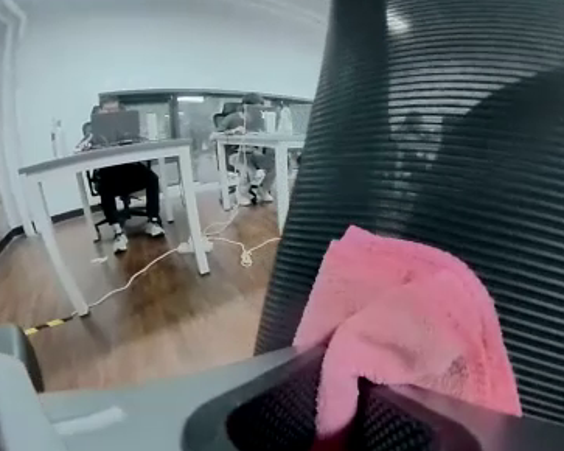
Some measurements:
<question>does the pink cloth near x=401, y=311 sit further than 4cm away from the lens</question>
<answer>Yes.</answer>
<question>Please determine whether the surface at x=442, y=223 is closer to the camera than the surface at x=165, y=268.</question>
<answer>Yes.</answer>
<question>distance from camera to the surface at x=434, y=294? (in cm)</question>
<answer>7.9cm.</answer>
